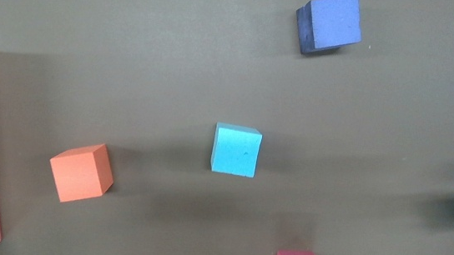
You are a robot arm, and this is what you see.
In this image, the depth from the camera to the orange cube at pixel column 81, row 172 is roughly 43 cm.
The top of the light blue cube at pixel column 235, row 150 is 6 cm above the table.
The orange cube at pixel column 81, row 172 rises 6 cm from the table.
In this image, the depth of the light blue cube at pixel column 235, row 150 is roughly 43 cm.
